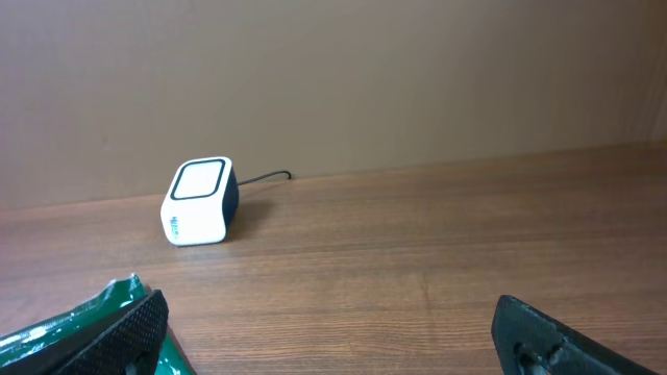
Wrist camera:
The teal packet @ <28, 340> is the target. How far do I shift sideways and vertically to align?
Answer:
left: 0.299m; down: 0.205m
